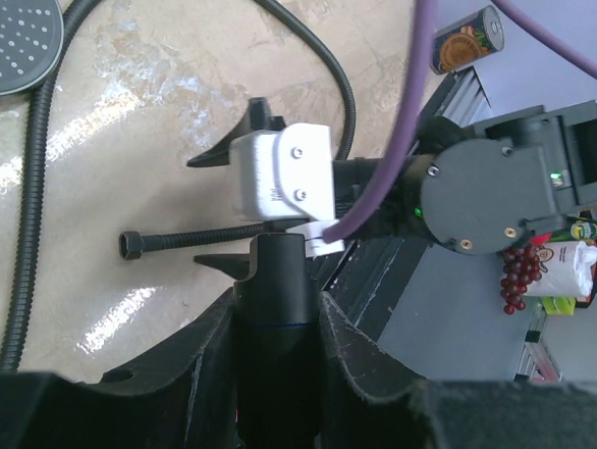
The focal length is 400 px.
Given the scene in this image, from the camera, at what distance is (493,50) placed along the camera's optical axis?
649 mm

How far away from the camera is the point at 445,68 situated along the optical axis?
71.2cm

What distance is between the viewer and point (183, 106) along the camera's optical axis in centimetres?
39.3

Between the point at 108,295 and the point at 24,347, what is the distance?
67 millimetres

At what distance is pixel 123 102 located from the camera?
354 millimetres

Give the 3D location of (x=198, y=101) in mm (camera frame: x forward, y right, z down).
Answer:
(403, -101, -124)

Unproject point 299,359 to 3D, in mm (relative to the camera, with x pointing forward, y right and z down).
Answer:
(104, 0, 36)

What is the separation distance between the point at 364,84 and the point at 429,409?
1.972ft

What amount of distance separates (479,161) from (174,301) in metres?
0.28

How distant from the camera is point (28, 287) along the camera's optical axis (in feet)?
0.94

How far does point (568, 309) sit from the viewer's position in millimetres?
892

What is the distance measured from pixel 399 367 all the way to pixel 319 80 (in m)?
0.49

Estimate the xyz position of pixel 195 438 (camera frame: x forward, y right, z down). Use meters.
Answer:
(0.070, -0.019, 0.038)

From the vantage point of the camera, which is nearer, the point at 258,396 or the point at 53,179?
the point at 258,396

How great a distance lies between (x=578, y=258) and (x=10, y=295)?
891 millimetres

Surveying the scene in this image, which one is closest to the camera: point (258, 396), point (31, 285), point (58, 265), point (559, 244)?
point (258, 396)

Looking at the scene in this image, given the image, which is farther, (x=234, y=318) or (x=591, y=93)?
(x=591, y=93)

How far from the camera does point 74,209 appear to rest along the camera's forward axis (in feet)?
1.05

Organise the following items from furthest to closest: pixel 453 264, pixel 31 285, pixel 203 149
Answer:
pixel 453 264 > pixel 203 149 > pixel 31 285

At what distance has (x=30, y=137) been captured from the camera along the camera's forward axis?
297mm

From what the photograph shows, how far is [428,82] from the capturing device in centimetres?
70.8

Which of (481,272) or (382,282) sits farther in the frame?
(481,272)

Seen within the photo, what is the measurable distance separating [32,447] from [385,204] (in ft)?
0.79
